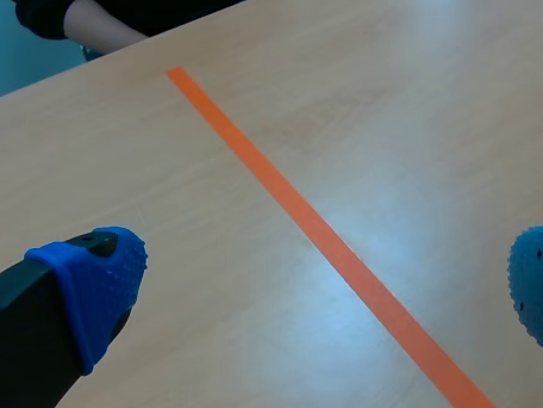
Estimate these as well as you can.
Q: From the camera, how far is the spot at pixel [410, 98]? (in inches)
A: 18.1
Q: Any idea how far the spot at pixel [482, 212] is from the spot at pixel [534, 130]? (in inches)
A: 4.3
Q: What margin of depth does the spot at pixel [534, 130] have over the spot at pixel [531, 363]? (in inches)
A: 5.0
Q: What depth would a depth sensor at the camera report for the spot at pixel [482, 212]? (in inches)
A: 14.0
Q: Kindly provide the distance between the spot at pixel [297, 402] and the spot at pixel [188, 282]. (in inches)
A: 4.9
